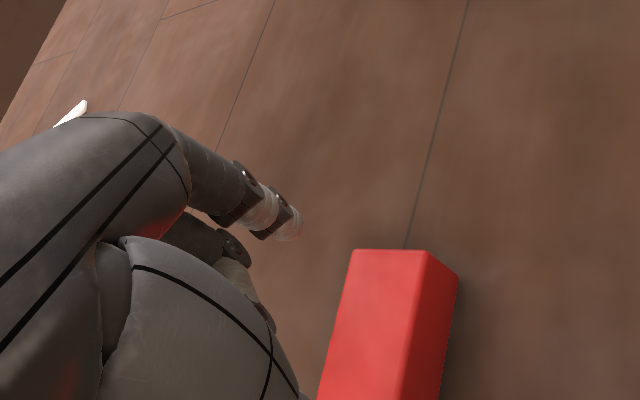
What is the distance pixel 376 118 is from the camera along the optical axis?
0.258 metres

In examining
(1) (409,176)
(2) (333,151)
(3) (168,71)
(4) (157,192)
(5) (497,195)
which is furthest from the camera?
(3) (168,71)

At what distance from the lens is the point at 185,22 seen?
0.427 m

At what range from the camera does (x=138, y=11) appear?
49.6cm

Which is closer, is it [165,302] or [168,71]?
[165,302]

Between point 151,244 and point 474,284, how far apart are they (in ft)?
0.452

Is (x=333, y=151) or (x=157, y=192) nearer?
(x=157, y=192)

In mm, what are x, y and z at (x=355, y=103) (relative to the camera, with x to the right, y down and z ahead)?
(17, -45, 271)

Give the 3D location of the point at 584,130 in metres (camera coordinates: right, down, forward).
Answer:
(0.089, -0.023, 0.194)

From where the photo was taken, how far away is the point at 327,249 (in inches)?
9.49

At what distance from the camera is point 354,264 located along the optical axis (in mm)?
196

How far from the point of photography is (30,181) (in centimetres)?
7.4

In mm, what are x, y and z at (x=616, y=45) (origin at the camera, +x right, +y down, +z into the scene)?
(103, -54, 201)

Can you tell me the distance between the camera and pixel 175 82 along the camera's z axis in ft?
1.294

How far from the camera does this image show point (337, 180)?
0.839 ft

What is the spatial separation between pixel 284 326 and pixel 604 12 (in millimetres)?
170

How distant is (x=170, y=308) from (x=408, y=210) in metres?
0.159

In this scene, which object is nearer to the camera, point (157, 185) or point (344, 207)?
point (157, 185)

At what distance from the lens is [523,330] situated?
0.177 meters

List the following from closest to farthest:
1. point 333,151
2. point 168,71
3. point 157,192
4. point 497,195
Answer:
point 157,192 < point 497,195 < point 333,151 < point 168,71

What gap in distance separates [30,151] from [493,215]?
6.13 inches

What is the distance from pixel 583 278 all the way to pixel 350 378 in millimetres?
76

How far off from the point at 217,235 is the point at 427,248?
0.299 feet
